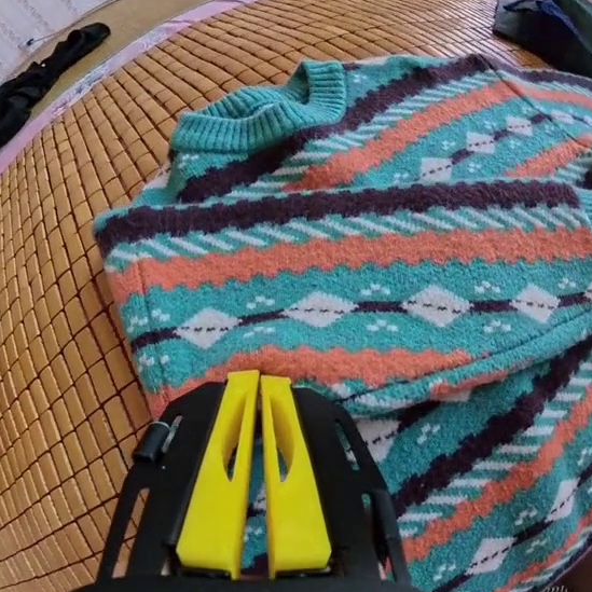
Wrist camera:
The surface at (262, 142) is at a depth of 269 mm.
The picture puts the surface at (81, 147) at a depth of 373 mm.
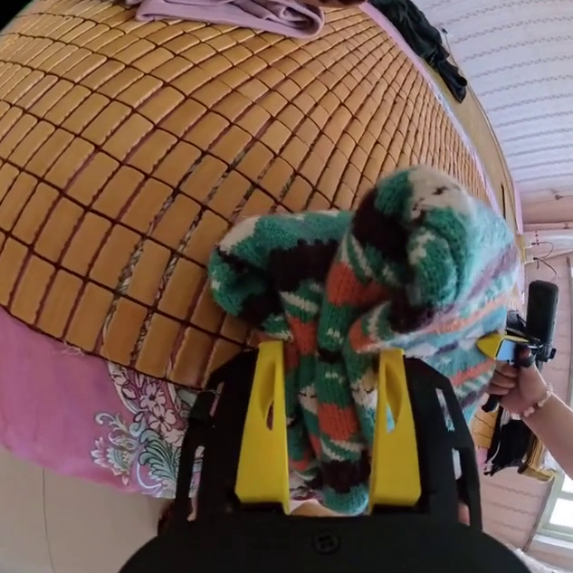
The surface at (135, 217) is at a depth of 159 mm.
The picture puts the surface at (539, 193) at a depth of 1343 mm.
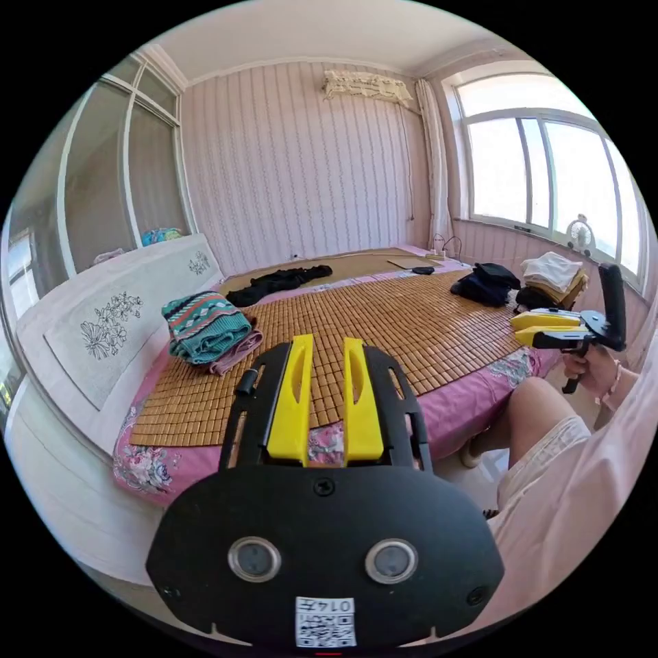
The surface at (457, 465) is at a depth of 652 mm.
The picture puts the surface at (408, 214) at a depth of 1992 mm.
